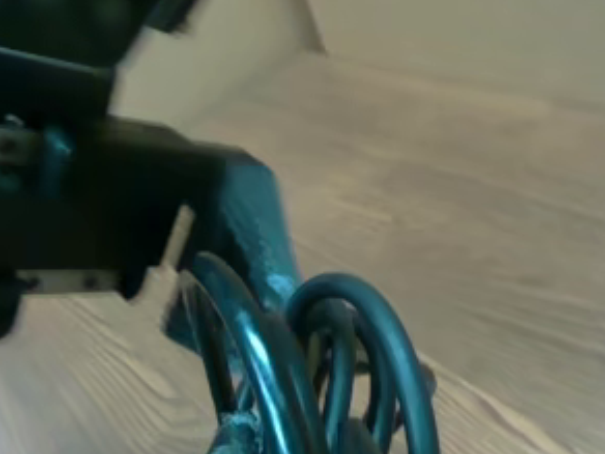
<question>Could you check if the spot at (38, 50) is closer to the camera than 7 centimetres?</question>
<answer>no</answer>
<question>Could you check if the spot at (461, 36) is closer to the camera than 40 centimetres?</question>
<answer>no</answer>
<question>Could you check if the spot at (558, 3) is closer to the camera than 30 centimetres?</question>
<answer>no</answer>
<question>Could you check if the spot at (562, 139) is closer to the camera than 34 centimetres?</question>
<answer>no</answer>
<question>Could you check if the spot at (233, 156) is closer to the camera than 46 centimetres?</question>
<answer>yes</answer>
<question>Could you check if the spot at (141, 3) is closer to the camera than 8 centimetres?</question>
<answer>no</answer>
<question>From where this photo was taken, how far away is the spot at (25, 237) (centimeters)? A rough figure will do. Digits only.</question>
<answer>20</answer>
